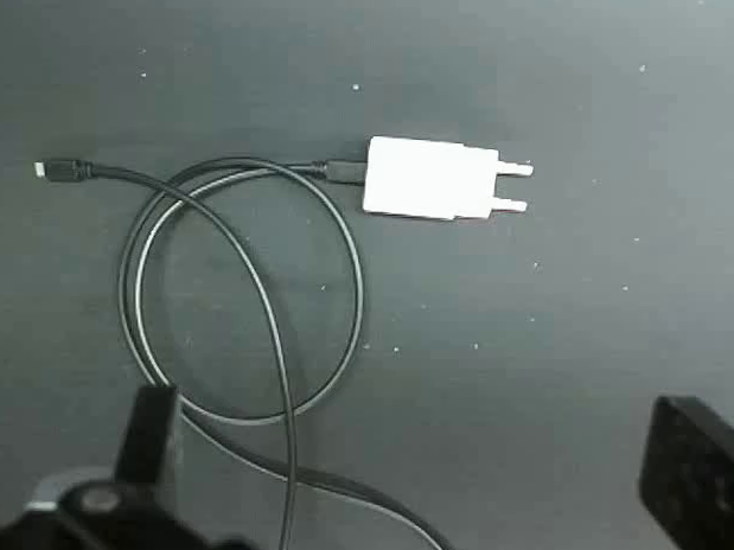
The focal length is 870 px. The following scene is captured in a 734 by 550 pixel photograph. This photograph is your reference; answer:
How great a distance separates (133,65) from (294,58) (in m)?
0.093

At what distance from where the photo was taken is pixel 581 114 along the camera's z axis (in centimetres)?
47.6

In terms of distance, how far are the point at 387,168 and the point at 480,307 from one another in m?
0.099

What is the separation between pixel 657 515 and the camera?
0.530ft

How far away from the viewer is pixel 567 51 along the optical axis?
469 millimetres

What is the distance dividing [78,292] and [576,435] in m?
0.312

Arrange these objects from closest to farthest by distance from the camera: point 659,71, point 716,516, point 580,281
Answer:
point 716,516, point 659,71, point 580,281

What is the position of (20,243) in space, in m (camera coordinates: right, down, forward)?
(-0.216, -0.020, 0.522)

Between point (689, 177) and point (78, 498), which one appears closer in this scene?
point (78, 498)

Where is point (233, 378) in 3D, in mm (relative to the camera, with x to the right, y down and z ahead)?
(-84, 65, 533)

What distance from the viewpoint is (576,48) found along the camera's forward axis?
46.8 cm

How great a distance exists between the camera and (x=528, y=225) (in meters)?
0.493

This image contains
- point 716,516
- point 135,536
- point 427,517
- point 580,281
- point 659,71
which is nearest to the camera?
point 135,536

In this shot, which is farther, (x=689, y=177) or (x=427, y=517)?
(x=427, y=517)

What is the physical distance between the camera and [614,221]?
488 millimetres

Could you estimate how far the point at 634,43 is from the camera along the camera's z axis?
1.527 feet

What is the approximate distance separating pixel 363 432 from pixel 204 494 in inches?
4.57

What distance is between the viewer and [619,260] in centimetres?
49.3

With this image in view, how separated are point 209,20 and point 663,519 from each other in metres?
0.395

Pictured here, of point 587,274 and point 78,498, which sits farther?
point 587,274

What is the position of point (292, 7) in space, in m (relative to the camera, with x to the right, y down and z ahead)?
(-0.041, -0.143, 0.475)

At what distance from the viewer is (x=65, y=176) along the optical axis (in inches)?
19.97

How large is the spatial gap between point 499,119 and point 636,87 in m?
0.068
